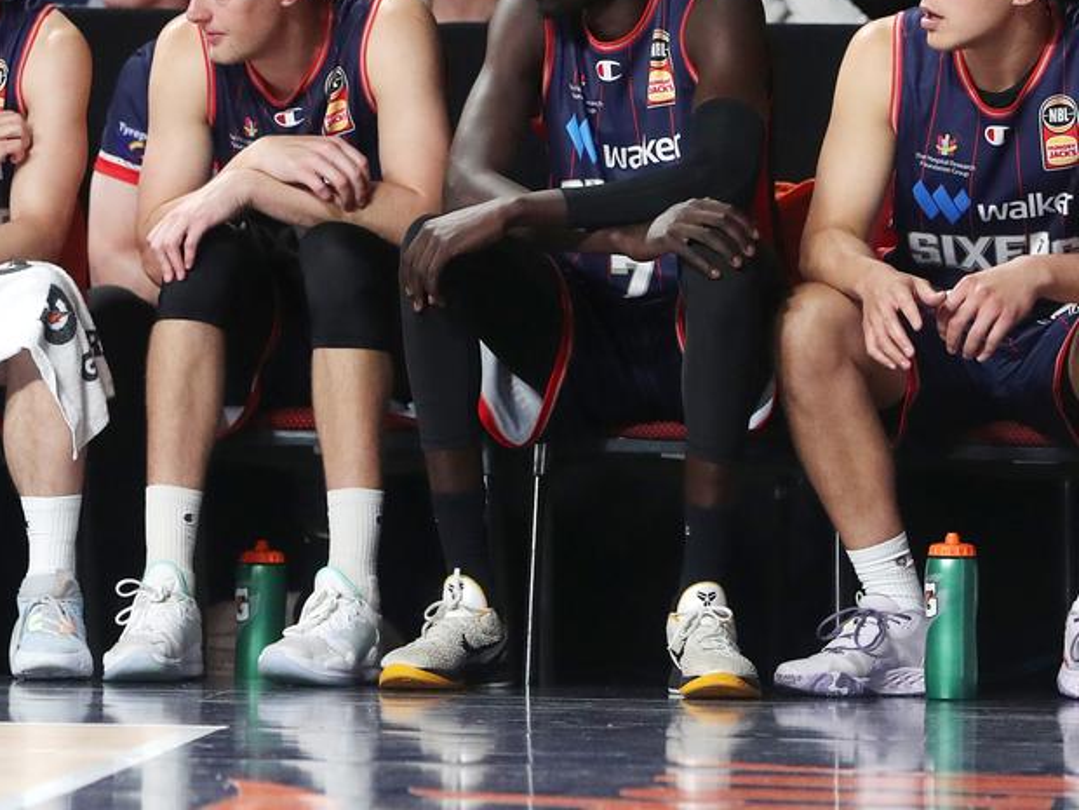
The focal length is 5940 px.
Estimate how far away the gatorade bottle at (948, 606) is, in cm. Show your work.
Edges: (951, 532), (951, 701)
Physical span: about 30.5 cm
Span in pixels = 701 - 532 = 169 px
Depth = focal length * physical span / span in pixels = 5940 * 30.5 / 169 = 1072.0 cm
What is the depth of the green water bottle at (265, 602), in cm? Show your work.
Edges: (259, 539), (257, 680)
Physical span: about 27.9 cm
Span in pixels = sqrt((259 - 257)^2 + (680 - 539)^2) = 141 px
Depth = focal length * physical span / span in pixels = 5940 * 27.9 / 141 = 1175.4 cm
